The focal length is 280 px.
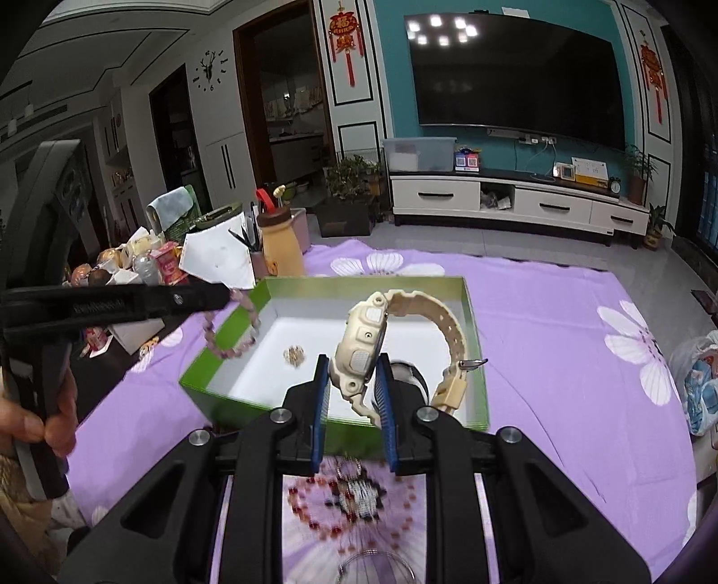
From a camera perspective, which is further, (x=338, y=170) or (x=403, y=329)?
(x=338, y=170)

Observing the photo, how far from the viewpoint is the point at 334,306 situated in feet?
1.241

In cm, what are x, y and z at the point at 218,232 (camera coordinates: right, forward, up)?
(-29.7, 53.9, 13.0)

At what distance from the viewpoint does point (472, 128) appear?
62.56 inches

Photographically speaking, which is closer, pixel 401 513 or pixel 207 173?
pixel 401 513

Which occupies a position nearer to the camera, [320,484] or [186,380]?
[320,484]

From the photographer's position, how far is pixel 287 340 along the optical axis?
0.369m

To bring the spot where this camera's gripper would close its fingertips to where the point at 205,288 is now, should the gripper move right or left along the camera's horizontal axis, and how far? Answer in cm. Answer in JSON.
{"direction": "left", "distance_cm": 9.4}

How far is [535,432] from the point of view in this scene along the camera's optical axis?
19.9 cm

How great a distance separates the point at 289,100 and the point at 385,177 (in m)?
2.735

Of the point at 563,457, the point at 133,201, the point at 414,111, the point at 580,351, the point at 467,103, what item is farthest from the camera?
the point at 133,201

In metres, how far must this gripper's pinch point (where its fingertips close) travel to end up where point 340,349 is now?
0.028

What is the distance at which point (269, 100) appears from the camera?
3.279 m

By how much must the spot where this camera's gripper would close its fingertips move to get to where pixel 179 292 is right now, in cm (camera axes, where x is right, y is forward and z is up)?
(-10.2, 0.7, 3.6)

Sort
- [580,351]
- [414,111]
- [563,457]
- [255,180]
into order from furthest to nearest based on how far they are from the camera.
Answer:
[255,180], [414,111], [580,351], [563,457]

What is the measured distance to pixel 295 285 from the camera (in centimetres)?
37.4

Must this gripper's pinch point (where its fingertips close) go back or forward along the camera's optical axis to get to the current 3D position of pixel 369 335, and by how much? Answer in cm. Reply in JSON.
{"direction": "back", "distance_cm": 2.3}

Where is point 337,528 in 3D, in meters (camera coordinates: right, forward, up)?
(-0.014, 0.160, -0.187)

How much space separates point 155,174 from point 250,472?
407.7 cm

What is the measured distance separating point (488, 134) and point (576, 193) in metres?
0.746

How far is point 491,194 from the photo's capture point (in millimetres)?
1606

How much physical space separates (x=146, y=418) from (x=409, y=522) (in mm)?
333

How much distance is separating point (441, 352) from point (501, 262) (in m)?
0.277

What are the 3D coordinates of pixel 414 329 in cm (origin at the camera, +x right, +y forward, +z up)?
(7.9, 35.7, -4.9)

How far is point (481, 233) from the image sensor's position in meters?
1.666

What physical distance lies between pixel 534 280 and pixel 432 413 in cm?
44.6

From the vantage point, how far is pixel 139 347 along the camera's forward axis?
38.9cm
